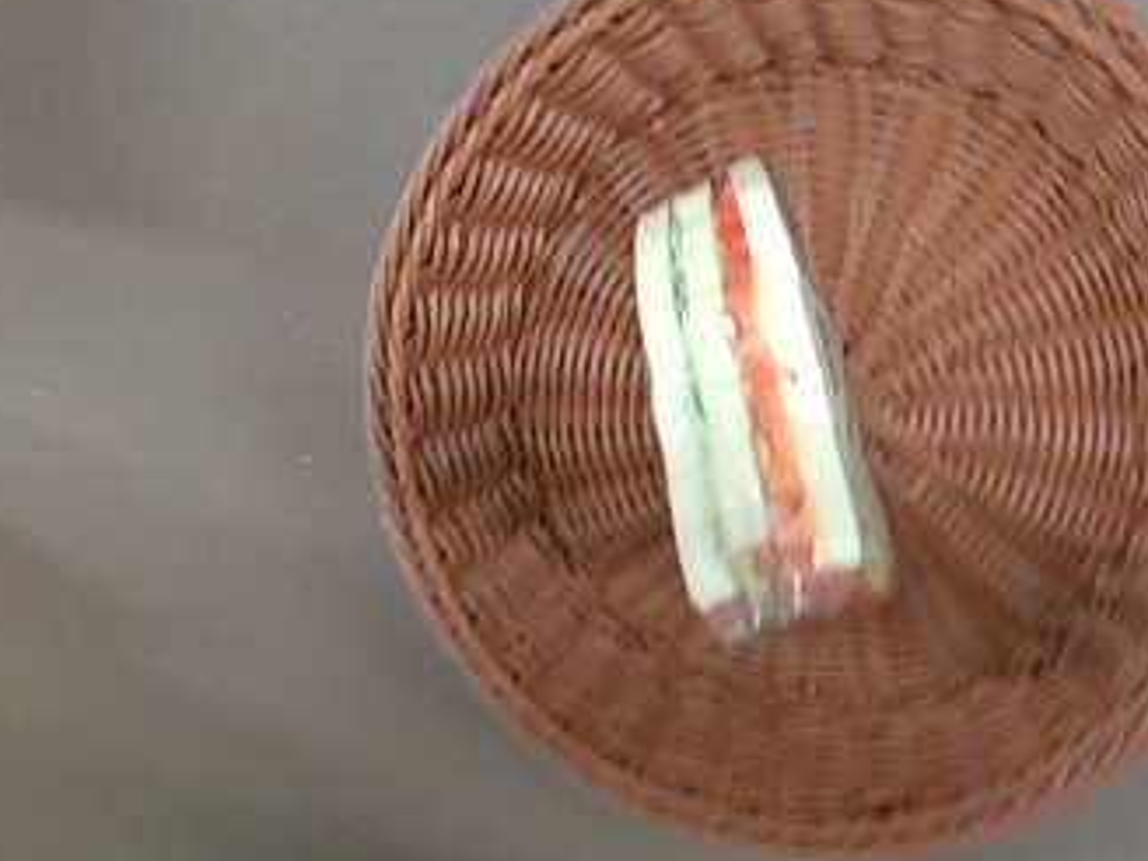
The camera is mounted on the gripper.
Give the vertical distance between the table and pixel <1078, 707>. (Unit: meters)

0.039

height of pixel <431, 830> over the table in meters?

0.000

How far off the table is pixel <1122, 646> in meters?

0.035

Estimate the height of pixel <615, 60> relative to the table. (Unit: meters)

0.039

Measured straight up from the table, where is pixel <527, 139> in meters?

0.041

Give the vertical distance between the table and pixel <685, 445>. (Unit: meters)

0.099

